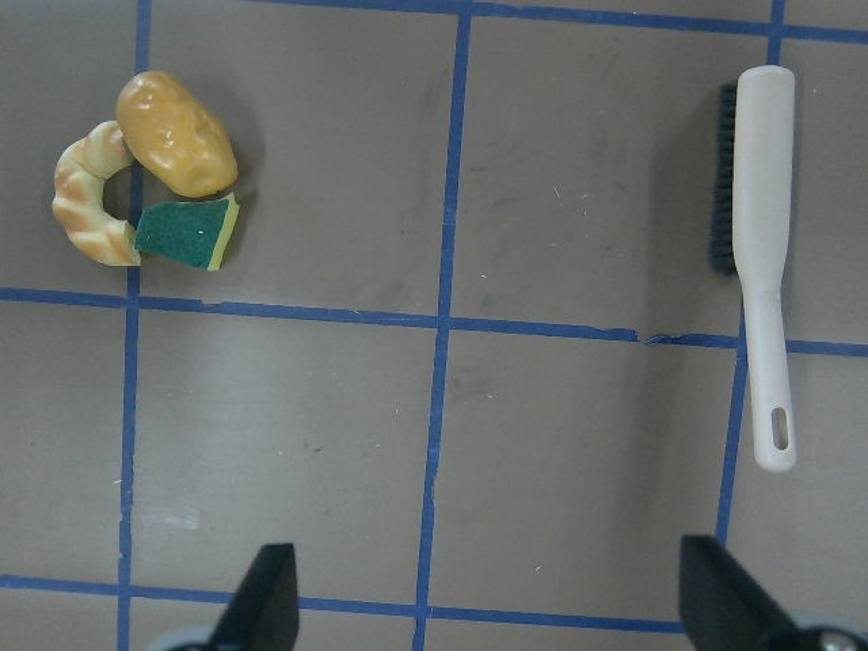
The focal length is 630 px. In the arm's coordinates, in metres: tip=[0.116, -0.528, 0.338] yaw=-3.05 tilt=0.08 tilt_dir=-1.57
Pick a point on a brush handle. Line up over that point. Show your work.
Brush handle: at (766, 87)
Going straight down, the gripper lands at: (453, 390)
Offset right in the image ~ 0.213 m
Offset up in the image ~ 0.209 m
Image right, in the arm's axes = (cos(yaw), sin(yaw)) = (cos(-3.05), sin(-3.05)) = (-0.996, -0.091)
Image up, in the arm's axes = (-sin(yaw), cos(yaw)) = (0.091, -0.996)
Move = offset right * image right + offset up * image up = 0.213 * (-0.996, -0.091) + 0.209 * (0.091, -0.996) = (-0.193, -0.228) m
Target = tip + move = (0.116, -0.528) + (-0.193, -0.228) = (-0.077, -0.756) m
Length of the move = sqrt((-0.193)**2 + (-0.228)**2) = 0.299 m
Lined up to begin with (within 0.02 m)? 0.299 >= 0.02, so no
